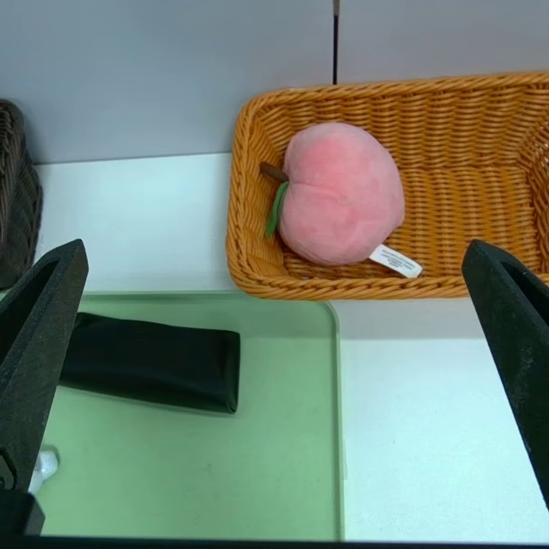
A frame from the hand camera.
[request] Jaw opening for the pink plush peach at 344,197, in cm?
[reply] Maybe 9.9 cm.
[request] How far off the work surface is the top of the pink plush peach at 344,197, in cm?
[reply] It reaches 10.5 cm.
